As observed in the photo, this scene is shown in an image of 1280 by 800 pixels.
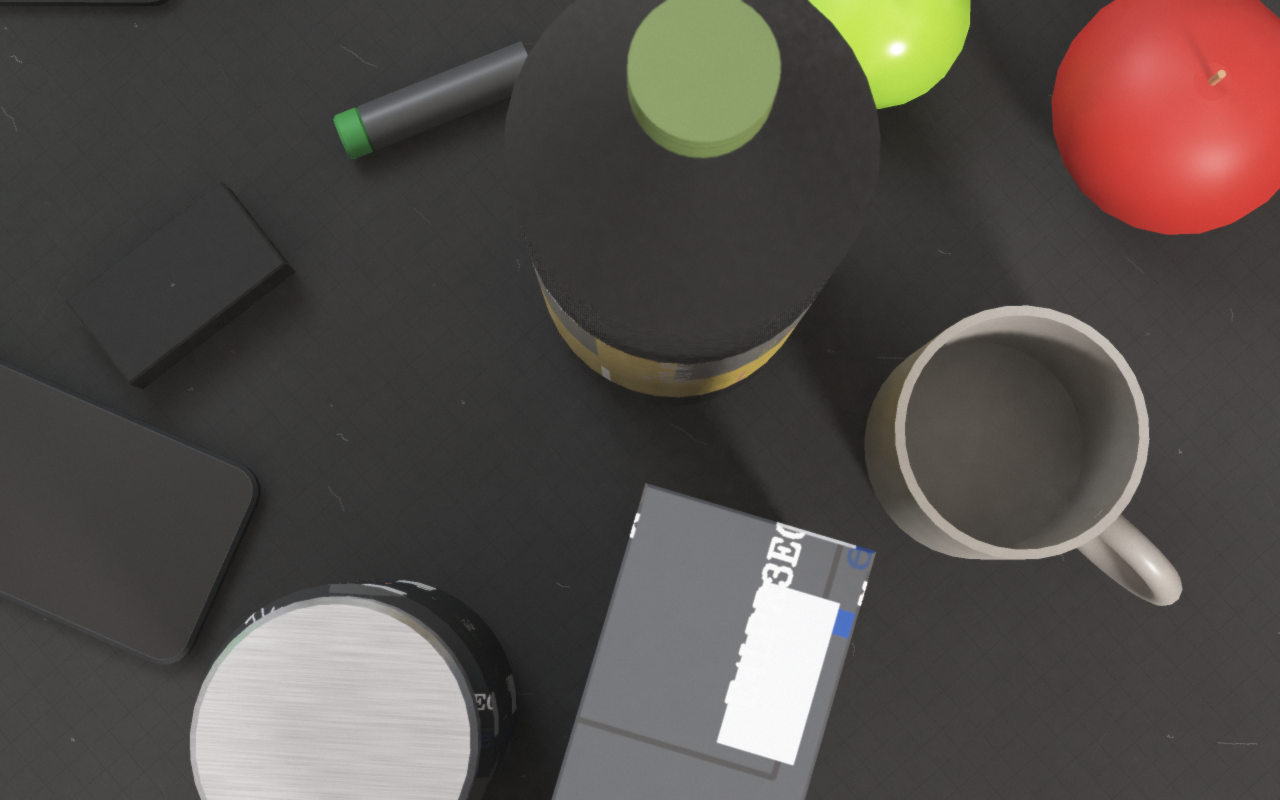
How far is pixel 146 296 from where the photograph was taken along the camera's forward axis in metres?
0.694

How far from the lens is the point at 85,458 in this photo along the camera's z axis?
2.305 feet

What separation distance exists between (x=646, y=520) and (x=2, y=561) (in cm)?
29.6

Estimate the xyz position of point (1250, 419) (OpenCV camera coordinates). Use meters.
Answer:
(0.210, 0.007, 0.714)

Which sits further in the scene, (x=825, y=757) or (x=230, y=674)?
(x=825, y=757)

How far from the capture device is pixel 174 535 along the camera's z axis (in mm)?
701

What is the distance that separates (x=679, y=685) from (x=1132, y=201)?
0.261 meters

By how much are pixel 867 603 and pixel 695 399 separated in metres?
0.093

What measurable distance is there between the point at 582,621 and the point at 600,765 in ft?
0.698

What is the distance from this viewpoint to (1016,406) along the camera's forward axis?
710mm

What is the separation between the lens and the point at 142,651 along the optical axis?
0.698 meters

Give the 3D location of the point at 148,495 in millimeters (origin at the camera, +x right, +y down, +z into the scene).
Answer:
(-166, 32, 702)

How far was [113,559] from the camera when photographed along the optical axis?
2.297ft

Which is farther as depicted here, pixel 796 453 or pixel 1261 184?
pixel 796 453

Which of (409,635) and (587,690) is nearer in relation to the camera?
(587,690)

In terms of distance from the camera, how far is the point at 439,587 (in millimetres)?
708

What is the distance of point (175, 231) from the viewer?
2.282ft
